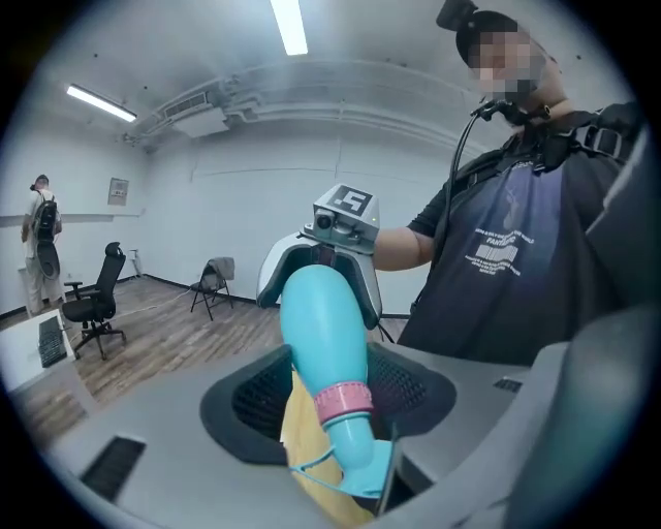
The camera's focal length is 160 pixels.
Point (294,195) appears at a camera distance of 230.0 cm.
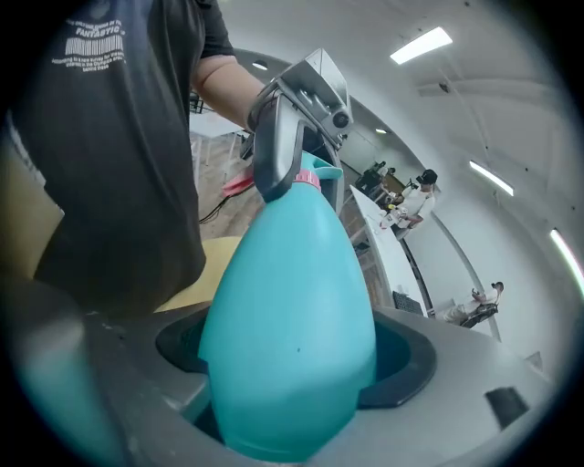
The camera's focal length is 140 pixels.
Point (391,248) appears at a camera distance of 113.2 cm.
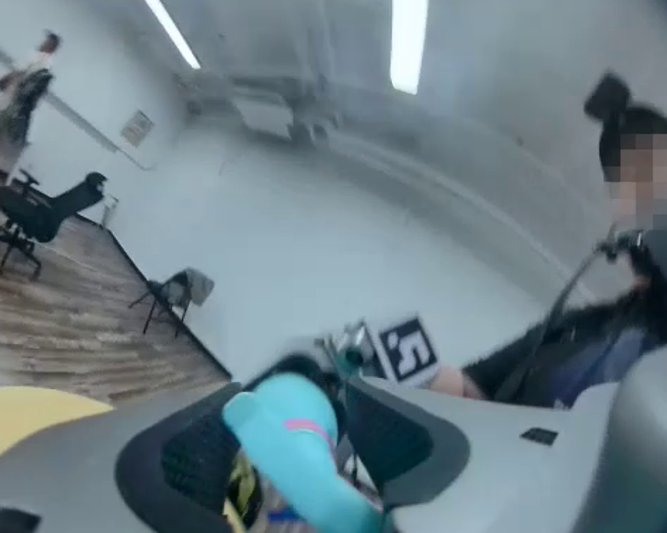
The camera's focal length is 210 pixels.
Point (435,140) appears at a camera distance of 246.9 cm.
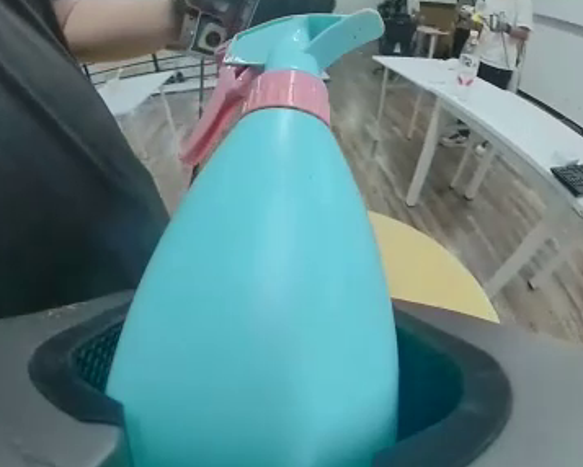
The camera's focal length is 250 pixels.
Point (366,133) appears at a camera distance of 232.5 cm.
